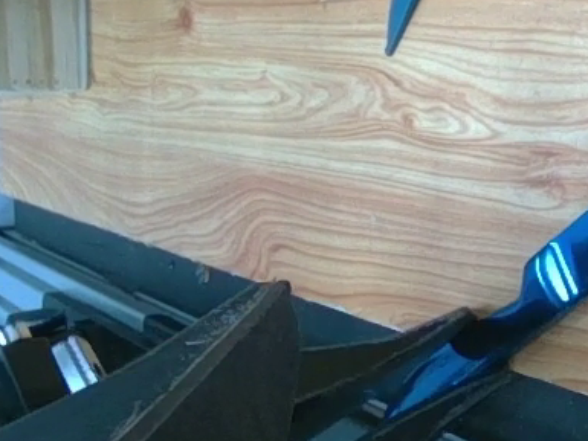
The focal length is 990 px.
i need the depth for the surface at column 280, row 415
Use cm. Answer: Close to 14.1 cm.
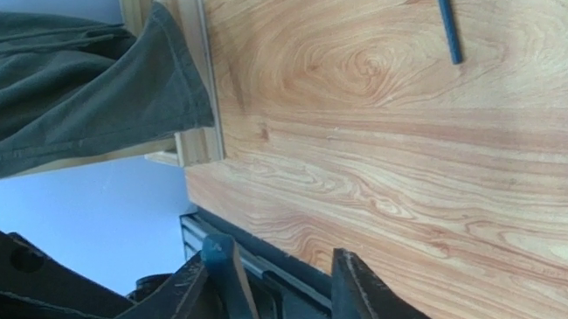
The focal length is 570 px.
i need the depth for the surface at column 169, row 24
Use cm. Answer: Close to 60.7 cm.
